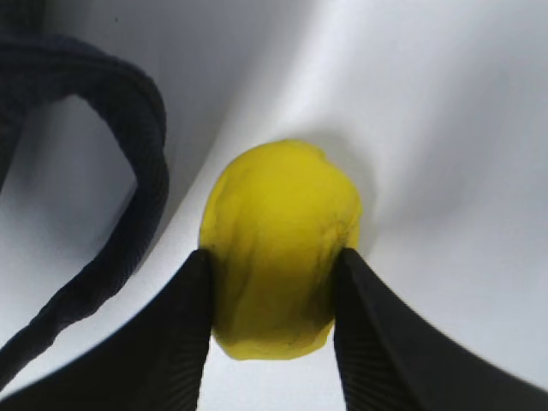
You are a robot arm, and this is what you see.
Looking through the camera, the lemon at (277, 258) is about 10.7 cm away.
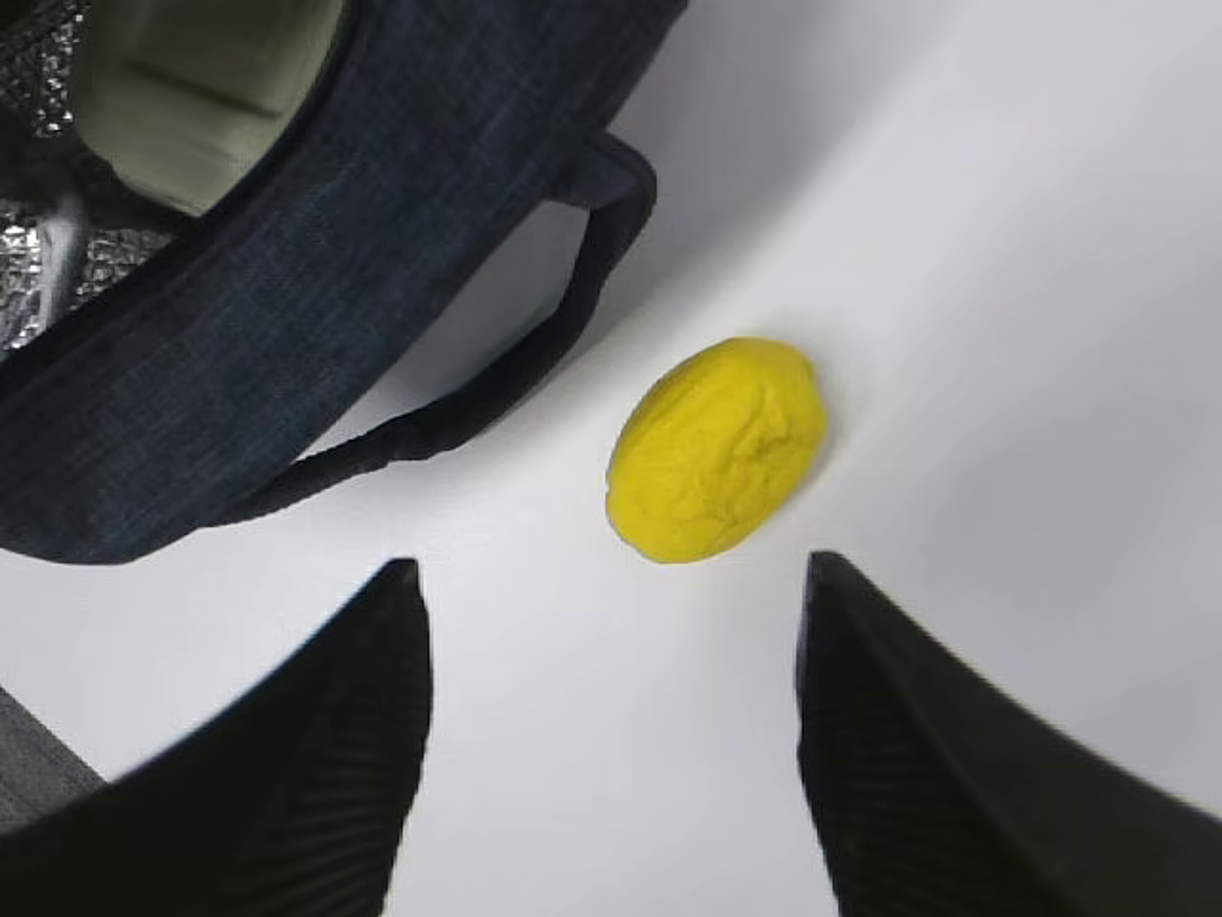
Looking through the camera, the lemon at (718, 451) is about 23.3 cm away.
